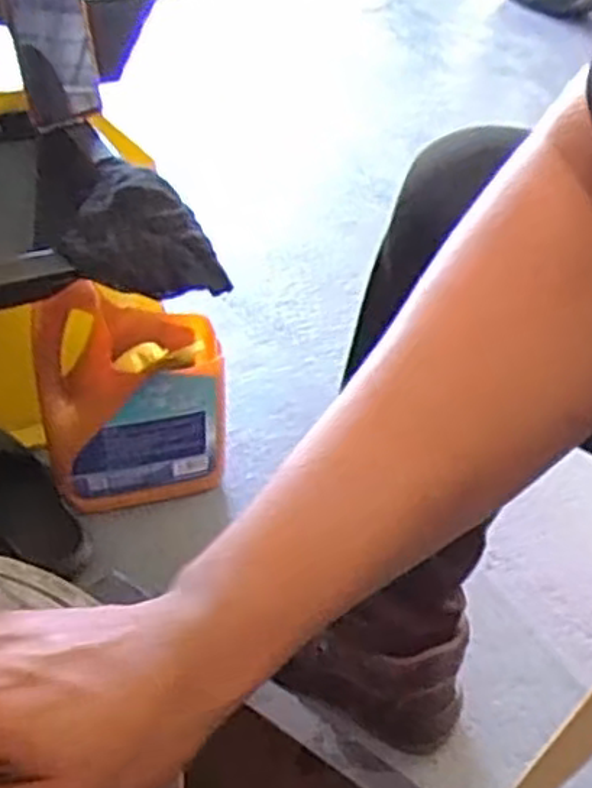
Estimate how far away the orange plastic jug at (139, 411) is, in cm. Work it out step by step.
Edge pixels: (88, 281), (88, 513)
Physical span ≈ 26.0 cm
Span in the image = 513 − 281 = 232 px
Focal length ≈ 880 px
Depth = focal length × physical span ÷ span in the image = 880 × 26.0 ÷ 232 = 98.6 cm
